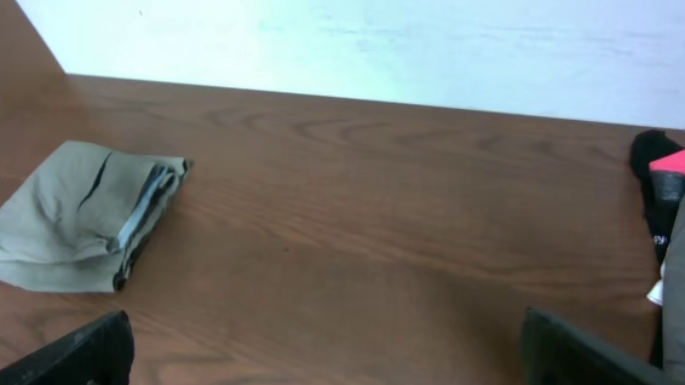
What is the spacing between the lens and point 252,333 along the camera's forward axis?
0.487 m

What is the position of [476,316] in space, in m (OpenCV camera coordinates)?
(0.161, 0.150, 0.479)

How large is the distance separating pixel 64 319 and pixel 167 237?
6.83 inches

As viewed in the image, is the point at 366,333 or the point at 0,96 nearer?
the point at 366,333

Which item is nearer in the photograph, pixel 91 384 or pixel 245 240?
pixel 91 384

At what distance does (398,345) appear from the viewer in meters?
0.463

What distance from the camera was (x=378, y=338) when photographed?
0.472 meters

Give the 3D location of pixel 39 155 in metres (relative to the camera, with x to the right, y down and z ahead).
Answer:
(-0.626, -0.076, 0.772)

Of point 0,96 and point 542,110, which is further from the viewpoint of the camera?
point 0,96

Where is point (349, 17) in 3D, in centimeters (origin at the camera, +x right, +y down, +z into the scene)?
(1.1, -29.9, 67.4)

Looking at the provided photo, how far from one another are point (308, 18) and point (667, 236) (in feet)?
2.033

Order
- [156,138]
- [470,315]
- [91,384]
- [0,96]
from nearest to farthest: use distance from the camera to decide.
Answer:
[91,384]
[470,315]
[156,138]
[0,96]

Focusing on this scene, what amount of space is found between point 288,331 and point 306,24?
20.63 inches

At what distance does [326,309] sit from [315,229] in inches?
5.07

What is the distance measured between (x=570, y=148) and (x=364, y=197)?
1.123ft

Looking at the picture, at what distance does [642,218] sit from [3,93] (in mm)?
1273

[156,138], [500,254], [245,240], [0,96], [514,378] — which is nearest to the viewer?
[514,378]

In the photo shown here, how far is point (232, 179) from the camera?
674mm

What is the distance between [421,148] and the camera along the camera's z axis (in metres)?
0.680

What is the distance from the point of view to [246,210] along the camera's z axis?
0.624m

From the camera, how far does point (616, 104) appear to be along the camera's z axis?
65.1 centimetres

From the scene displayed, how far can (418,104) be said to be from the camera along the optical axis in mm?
761

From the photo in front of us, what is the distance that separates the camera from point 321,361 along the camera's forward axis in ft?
1.503
